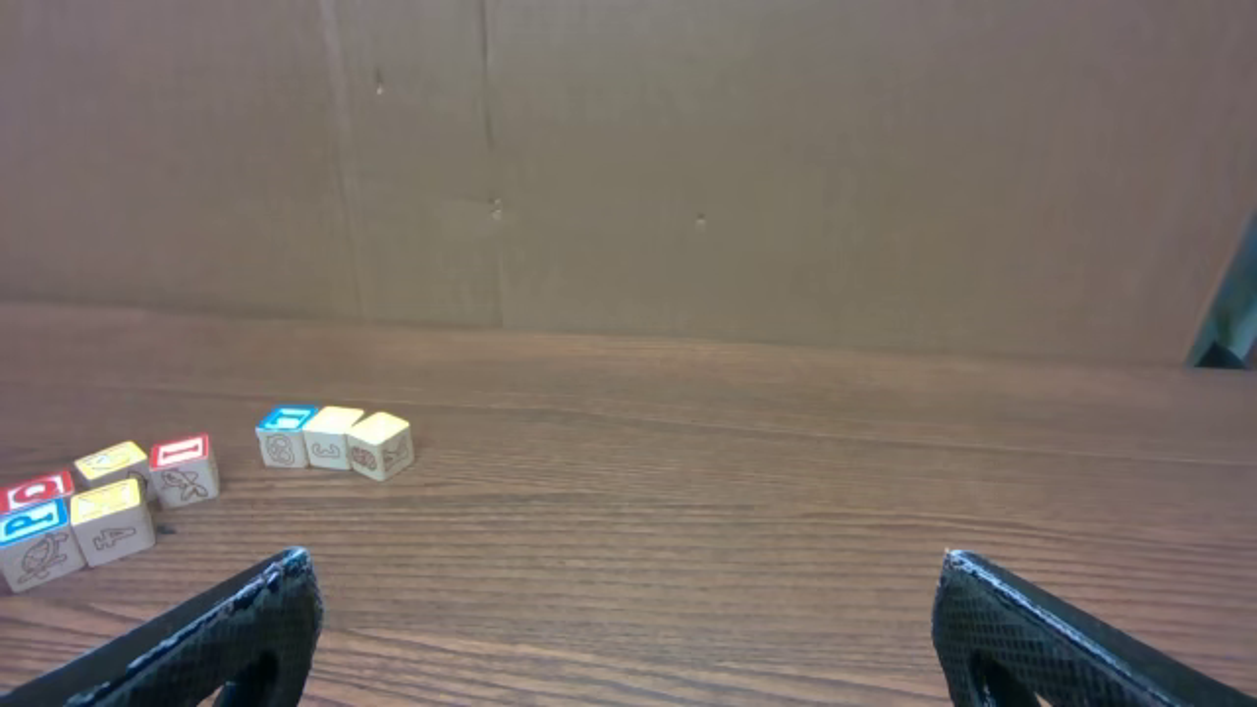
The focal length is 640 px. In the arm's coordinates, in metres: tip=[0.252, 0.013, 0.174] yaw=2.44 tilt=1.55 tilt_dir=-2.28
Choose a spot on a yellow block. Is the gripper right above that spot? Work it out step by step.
Yellow block: pixel (114, 497)
Going straight down, the gripper lands: below the image
Offset right in the image: about -0.279 m
Offset up in the image: about 0.208 m
Image right, in the arm's axes = (cos(yaw), sin(yaw)) = (cos(2.44), sin(2.44)) = (-0.764, 0.645)
Image up, in the arm's axes = (-sin(yaw), cos(yaw)) = (-0.645, -0.764)
Move = offset right * image right + offset up * image up = -0.279 * (-0.764, 0.645) + 0.208 * (-0.645, -0.764) = (0.079, -0.339) m
Goal = tip + move = (0.252, 0.013) + (0.079, -0.339) = (0.331, -0.326) m
Length of the move = sqrt(0.079^2 + (-0.339)^2) = 0.348 m
Lined up (within 0.02 m)? 0.348 >= 0.02, so no
